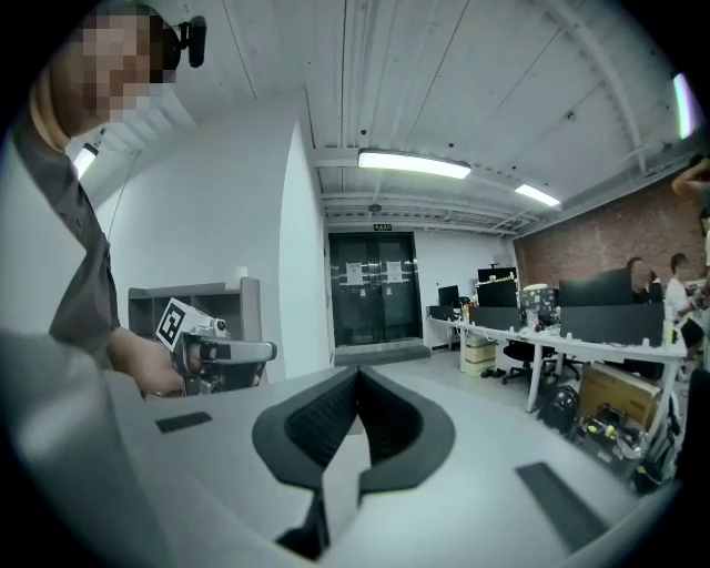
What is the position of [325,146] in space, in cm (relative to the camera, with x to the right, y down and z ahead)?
(-35.7, -150.3, 153.0)

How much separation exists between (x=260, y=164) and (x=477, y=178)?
2452 mm

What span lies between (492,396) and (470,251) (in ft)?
10.994

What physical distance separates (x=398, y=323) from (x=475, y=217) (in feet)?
9.454

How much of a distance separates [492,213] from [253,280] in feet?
12.963

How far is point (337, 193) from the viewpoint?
7.231 feet

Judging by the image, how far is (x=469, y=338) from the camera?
2.015 meters

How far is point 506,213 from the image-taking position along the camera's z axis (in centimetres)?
266.0

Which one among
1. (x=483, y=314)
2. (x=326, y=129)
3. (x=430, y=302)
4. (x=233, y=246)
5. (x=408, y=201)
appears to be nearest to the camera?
(x=233, y=246)

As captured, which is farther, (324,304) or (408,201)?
(408,201)

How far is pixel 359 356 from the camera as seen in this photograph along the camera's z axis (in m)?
3.004

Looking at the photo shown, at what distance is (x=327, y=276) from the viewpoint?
3072 mm

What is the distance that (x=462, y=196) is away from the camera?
2477 mm

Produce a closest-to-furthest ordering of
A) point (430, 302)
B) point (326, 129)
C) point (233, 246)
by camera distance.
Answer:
point (233, 246) < point (326, 129) < point (430, 302)

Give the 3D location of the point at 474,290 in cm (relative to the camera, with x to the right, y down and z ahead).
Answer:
(278.7, 17.4, 353.3)

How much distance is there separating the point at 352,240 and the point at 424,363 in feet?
9.250

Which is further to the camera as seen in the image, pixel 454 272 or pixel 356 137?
pixel 454 272

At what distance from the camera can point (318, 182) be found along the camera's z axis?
6.583ft

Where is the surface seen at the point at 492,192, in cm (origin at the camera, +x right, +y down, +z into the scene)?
(232.2, -156.8, 222.2)

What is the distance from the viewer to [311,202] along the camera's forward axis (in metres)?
1.428

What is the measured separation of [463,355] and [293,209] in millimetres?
2710

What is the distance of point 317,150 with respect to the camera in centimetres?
152.1

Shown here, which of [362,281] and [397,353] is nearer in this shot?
[397,353]
